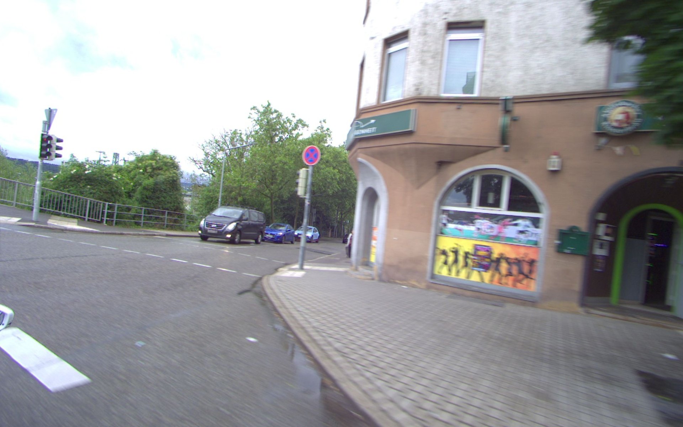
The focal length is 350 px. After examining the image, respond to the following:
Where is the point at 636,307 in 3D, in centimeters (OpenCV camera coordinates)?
(633, 175, 758)

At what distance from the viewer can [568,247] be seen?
7190mm

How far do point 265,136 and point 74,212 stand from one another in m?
18.6

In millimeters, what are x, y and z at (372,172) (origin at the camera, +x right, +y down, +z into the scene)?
(817, -1349, 9695)

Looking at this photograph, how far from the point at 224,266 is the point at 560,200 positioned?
8.46m

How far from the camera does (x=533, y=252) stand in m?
7.68

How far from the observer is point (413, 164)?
344 inches

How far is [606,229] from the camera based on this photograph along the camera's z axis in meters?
7.15

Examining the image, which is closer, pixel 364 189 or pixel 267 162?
pixel 364 189

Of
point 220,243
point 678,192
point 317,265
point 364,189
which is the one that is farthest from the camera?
point 220,243

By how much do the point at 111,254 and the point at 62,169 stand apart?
10.5 m

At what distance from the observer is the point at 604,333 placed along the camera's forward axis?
5.72 meters

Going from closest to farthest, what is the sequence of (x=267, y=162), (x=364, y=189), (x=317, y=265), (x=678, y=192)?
(x=678, y=192), (x=364, y=189), (x=317, y=265), (x=267, y=162)

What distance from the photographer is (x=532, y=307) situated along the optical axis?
7.34 meters

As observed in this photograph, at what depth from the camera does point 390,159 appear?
9.20 meters

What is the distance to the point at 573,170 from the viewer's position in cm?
718

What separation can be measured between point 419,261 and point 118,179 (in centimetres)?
1591

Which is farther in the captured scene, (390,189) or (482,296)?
(390,189)

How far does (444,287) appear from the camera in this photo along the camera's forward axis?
27.7ft

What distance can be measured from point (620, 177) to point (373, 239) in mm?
6023

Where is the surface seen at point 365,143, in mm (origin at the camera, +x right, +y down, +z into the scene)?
(611, -2083, 9613)

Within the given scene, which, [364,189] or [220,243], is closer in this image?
[364,189]

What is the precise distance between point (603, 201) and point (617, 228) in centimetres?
84
